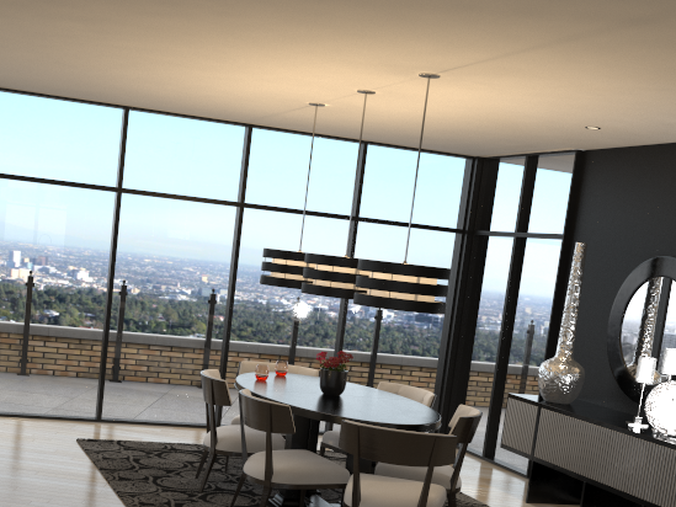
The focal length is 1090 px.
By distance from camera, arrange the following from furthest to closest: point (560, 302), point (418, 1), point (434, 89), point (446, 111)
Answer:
point (560, 302)
point (446, 111)
point (434, 89)
point (418, 1)

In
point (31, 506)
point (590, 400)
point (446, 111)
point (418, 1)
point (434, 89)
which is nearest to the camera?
point (418, 1)

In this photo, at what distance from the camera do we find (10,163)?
9098 millimetres

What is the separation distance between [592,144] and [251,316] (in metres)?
3.26

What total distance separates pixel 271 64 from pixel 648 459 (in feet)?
11.1

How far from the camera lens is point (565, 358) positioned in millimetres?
8320

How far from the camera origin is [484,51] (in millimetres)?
5572

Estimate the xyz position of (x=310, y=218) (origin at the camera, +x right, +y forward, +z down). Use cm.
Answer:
(-25, 1007, -31)

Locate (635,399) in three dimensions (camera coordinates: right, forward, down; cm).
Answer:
(217, 808, 107)

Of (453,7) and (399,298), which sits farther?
(399,298)

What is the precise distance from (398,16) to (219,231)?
502 cm

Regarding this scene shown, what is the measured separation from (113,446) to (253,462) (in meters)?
2.20

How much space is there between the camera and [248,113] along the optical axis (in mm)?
9073

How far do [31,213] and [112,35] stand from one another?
11.3 feet

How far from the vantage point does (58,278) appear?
9.26m

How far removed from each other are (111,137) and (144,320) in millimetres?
1596

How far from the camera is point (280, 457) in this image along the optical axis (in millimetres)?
6513

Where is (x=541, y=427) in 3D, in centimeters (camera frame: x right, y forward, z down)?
(151, 811, 129)

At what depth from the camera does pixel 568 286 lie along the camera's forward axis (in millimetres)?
8391

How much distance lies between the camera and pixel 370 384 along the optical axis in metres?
10.4

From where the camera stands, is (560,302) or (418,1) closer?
(418,1)

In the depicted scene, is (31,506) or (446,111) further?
(446,111)

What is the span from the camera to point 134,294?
374 inches
